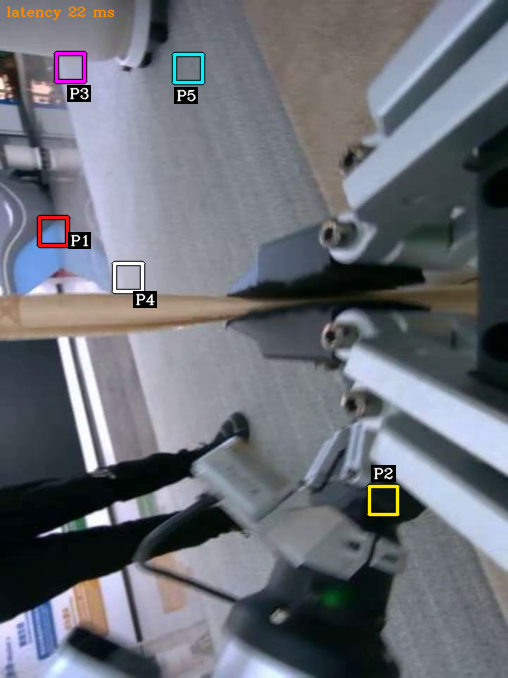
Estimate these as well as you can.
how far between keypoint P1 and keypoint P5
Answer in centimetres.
Keypoint P5 lies at a distance from keypoint P1 of about 352cm.
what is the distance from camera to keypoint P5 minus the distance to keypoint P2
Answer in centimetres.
The depth of keypoint P5 exceeds that of keypoint P2 by 95cm.
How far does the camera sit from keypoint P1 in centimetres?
In this image, the depth of keypoint P1 is roughly 416cm.
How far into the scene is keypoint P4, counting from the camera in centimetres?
Looking through the camera, keypoint P4 is about 221cm away.
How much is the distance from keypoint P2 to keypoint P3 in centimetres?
The distance from keypoint P2 to keypoint P3 is 329cm.
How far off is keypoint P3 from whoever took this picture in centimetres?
Keypoint P3 appears at a camera distance of 248cm.
